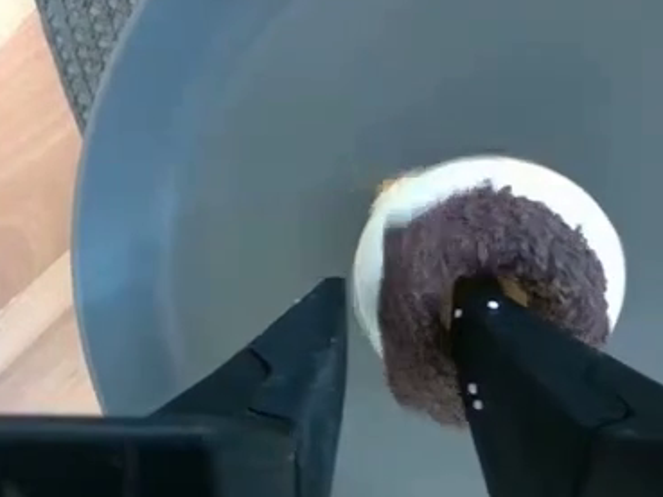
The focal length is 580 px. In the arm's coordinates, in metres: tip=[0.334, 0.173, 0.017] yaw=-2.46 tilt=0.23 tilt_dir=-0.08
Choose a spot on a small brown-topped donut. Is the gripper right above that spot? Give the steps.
Small brown-topped donut: pixel (512, 232)
Going straight down, the gripper lands at: (384, 307)
Offset right in the picture: about 0.021 m
Offset up in the picture: about 0.018 m
Picture right, in the arm's axes = (cos(yaw), sin(yaw)) = (cos(-2.46), sin(-2.46)) = (-0.777, -0.630)
Picture up, in the arm's axes = (-sin(yaw), cos(yaw)) = (0.630, -0.777)
Move = offset right * picture right + offset up * picture up = 0.021 * (-0.777, -0.630) + 0.018 * (0.630, -0.777) = (-0.005, -0.027) m
Target = tip + move = (0.334, 0.173) + (-0.005, -0.027) = (0.329, 0.146) m
Distance to move = sqrt((-0.005)^2 + (-0.027)^2) = 0.027 m
Lined up (within 0.02 m)? 0.027 >= 0.02, so no
